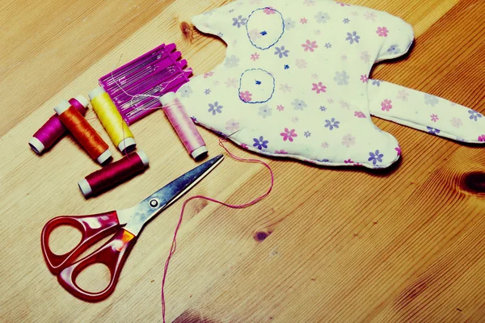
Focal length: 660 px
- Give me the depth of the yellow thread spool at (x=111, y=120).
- 44.2 cm
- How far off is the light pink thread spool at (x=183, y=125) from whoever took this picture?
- 44.3 cm
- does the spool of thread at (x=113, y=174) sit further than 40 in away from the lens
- Nope
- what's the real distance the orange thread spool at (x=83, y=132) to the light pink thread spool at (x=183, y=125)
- 6.7 cm
